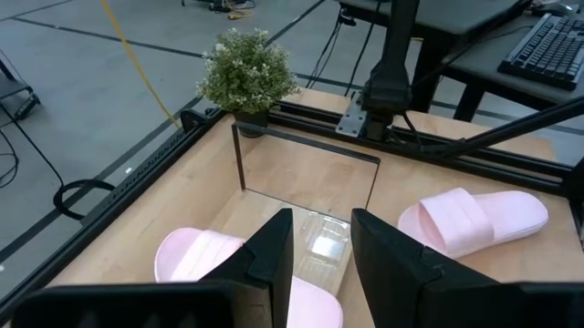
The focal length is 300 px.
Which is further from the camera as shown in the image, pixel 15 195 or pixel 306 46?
pixel 306 46

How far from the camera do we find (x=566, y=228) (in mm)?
493

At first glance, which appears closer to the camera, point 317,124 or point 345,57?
point 317,124

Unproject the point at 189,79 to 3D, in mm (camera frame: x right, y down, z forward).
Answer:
(-950, -791, 2655)

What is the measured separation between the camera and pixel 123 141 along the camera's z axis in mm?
2038

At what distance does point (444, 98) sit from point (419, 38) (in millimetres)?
1646

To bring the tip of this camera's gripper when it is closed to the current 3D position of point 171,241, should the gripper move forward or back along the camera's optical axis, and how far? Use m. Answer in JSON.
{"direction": "forward", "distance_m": 0.279}

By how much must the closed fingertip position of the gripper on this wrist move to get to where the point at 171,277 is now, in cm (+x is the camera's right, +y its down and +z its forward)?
(-15.5, 11.1, 23.5)

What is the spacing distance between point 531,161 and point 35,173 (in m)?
2.404

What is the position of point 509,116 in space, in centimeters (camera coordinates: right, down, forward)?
(154.2, -36.7, 209.6)

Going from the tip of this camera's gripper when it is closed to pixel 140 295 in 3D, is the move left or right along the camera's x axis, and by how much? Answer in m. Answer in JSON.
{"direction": "left", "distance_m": 0.029}

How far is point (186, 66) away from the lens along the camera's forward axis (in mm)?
2848

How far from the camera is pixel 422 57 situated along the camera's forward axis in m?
0.873

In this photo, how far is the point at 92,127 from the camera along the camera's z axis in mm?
2167

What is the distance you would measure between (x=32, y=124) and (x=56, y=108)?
217 millimetres

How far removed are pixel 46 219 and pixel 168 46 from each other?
2310 mm

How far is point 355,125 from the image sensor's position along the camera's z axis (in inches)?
26.08

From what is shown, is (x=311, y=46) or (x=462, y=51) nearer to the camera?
(x=462, y=51)

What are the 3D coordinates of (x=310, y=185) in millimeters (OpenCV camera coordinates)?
(30, 34, 559)

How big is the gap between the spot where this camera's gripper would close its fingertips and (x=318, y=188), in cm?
44.8

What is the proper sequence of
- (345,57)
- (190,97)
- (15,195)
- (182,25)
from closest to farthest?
(15,195) < (190,97) < (345,57) < (182,25)

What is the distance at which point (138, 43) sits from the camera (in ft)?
10.748

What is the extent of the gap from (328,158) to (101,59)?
329.7 cm

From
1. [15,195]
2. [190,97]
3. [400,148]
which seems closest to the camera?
[400,148]

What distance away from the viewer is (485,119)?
6.793 ft

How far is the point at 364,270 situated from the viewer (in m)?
0.091

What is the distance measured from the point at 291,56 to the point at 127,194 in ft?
8.904
